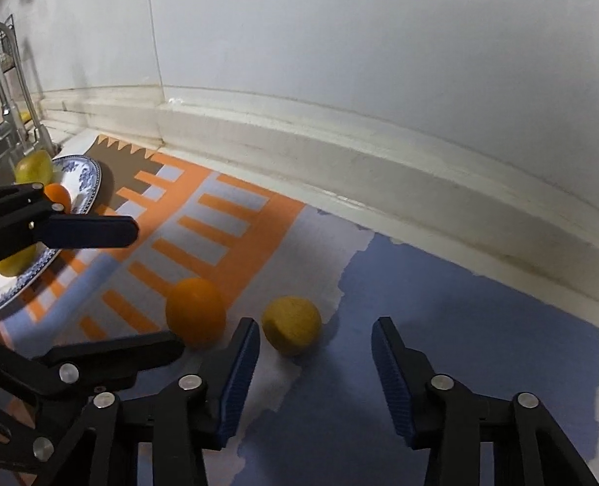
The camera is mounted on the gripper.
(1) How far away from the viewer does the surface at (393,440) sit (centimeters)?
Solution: Roughly 11.0 cm.
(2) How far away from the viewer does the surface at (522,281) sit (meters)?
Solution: Roughly 0.164 m.
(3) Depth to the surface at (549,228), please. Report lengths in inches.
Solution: Roughly 5.8 in.
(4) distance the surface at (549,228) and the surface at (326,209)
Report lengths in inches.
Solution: Roughly 6.2 in.
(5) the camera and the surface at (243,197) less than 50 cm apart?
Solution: Yes.
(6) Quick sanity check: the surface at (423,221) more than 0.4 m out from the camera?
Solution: No.
